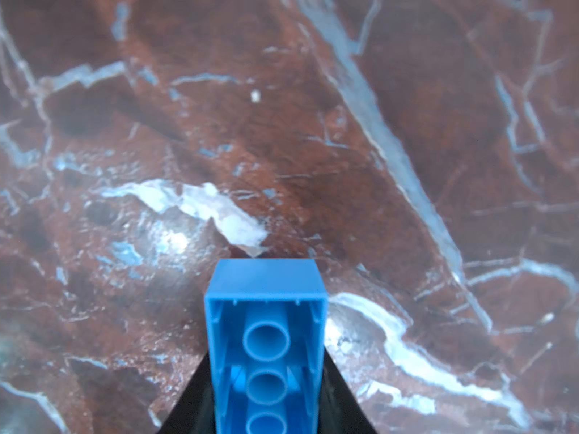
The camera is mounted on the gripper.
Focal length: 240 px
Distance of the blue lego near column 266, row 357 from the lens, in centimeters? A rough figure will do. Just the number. 7
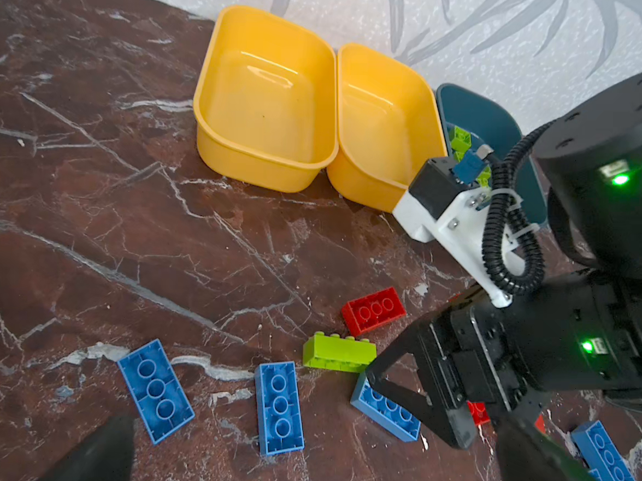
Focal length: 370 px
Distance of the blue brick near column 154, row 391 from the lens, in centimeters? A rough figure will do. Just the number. 29
